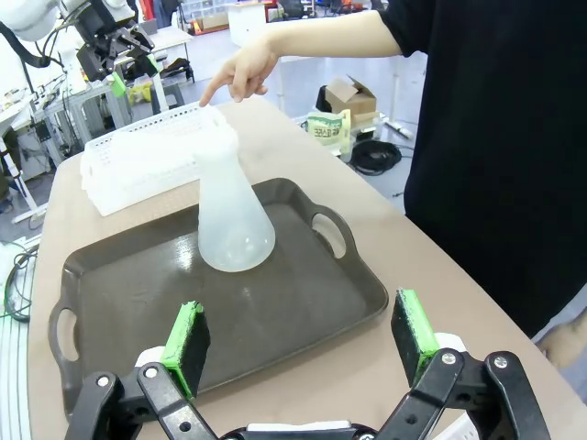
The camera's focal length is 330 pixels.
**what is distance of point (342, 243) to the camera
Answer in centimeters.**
44.8

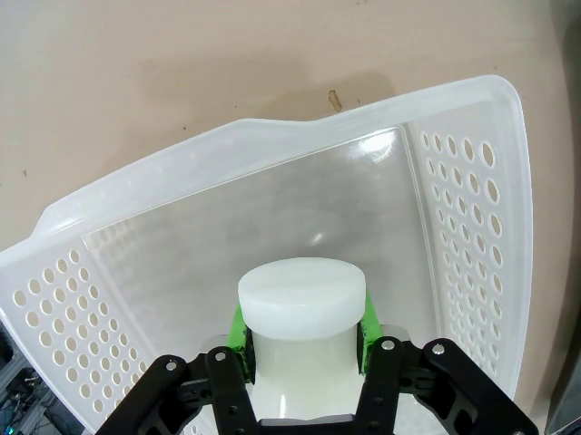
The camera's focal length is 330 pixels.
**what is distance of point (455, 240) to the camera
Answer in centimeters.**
13.5

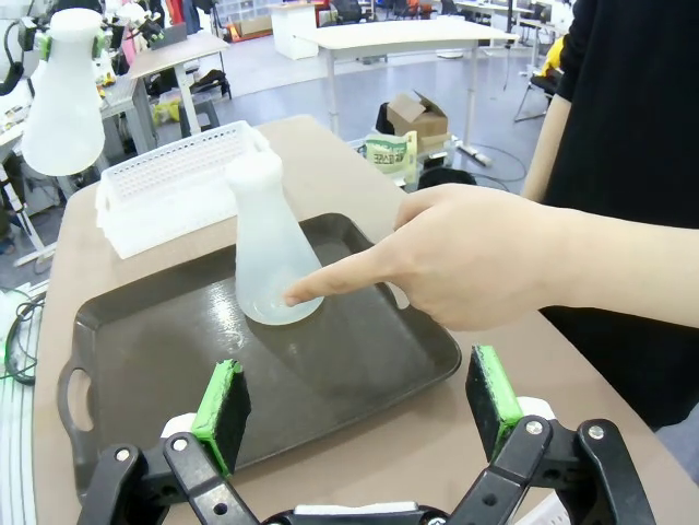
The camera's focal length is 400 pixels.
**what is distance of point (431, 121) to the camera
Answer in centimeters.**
209.0

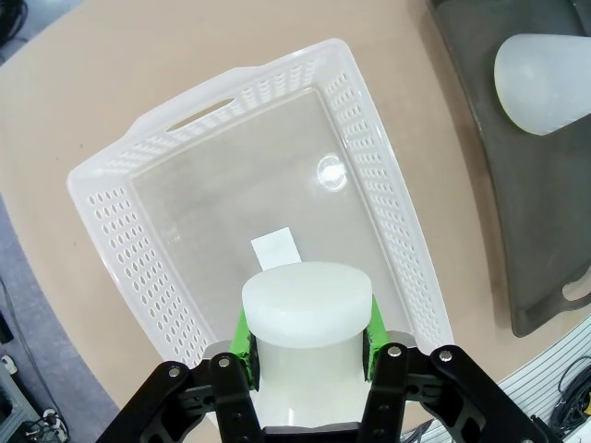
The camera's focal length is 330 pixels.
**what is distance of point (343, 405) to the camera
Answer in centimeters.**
12.4

